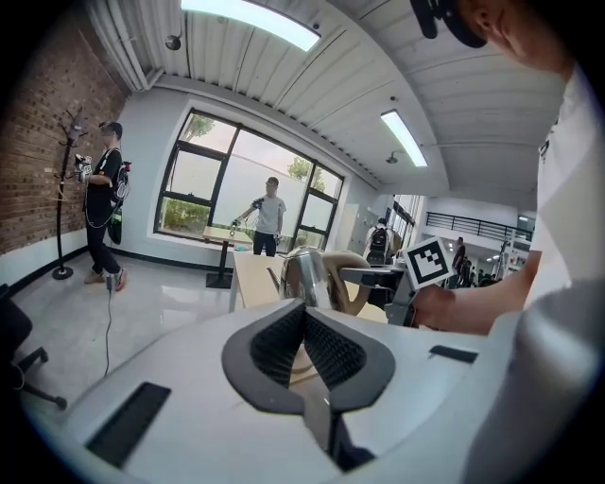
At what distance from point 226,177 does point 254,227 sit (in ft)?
3.383

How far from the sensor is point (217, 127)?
6.043 ft

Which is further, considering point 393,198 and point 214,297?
point 393,198

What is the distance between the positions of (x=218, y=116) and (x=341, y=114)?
6.587ft

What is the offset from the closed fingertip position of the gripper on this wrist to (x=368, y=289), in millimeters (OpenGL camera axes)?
(113, -44, -133)

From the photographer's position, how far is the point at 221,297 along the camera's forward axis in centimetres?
162.0

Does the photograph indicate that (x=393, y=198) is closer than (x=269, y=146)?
No

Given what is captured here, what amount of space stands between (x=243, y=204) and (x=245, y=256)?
5.570 ft

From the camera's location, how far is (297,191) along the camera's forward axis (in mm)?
2886

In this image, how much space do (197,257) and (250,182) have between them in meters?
1.577

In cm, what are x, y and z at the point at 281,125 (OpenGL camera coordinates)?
(-36.7, 190.8, -204.3)

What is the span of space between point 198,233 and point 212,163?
1.227 m

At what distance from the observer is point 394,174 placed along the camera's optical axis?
2878 mm

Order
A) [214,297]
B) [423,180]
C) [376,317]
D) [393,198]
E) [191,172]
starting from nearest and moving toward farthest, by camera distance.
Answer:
[376,317], [214,297], [191,172], [423,180], [393,198]

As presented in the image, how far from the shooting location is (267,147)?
2392 mm

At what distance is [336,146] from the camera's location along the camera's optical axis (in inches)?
102.59

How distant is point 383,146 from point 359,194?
1413mm

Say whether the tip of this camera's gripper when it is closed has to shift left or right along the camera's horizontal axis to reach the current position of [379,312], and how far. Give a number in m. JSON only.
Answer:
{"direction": "right", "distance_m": 0.404}

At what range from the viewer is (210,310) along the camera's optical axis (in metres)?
1.324

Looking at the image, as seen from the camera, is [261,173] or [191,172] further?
[261,173]

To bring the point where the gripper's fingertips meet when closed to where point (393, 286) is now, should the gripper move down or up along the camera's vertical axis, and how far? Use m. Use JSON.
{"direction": "down", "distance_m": 0.026}

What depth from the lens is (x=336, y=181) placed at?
10.891ft

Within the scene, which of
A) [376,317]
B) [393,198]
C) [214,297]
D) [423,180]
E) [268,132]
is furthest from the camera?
[393,198]

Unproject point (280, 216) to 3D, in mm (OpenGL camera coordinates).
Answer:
(-340, 327, -2120)

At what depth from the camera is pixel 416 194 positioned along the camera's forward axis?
285.1 cm

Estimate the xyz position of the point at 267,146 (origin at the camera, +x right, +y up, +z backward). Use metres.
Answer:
(-0.671, 1.721, -2.373)

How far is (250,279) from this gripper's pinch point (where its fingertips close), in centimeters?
68.7
